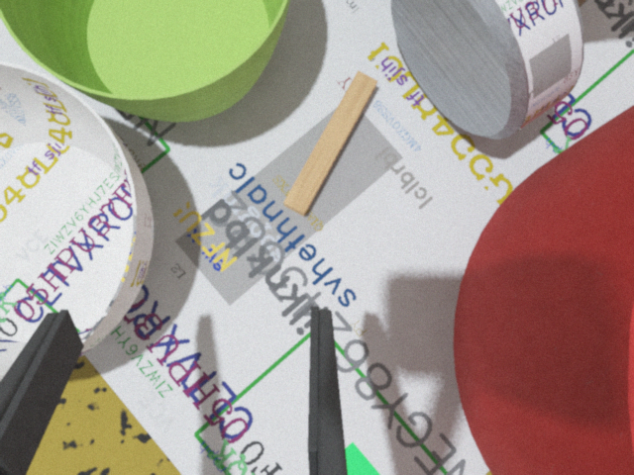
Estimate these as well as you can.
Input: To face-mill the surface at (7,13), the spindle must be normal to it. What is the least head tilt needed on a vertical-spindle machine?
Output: 85 deg
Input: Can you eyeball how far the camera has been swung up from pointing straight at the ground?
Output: 7 deg
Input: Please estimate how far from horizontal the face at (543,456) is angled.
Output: 89 deg
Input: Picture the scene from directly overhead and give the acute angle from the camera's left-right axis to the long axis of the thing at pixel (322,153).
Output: 61 deg
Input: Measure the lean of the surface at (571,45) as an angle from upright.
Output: 49 deg
